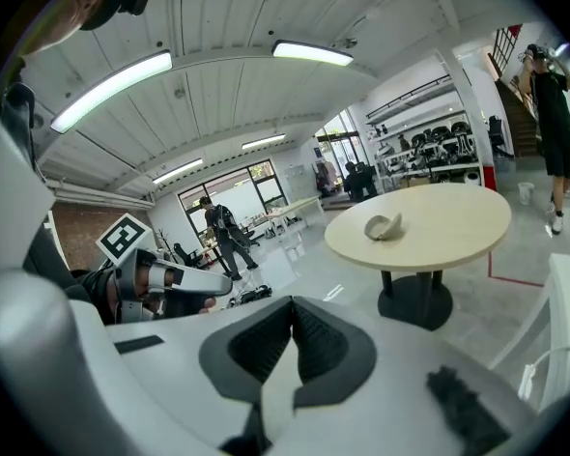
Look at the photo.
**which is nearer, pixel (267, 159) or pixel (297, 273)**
pixel (297, 273)

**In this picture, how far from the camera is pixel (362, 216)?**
approx. 2.7 feet

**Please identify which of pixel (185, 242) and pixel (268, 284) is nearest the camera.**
pixel (268, 284)

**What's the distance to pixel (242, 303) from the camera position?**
approx. 5.4 feet

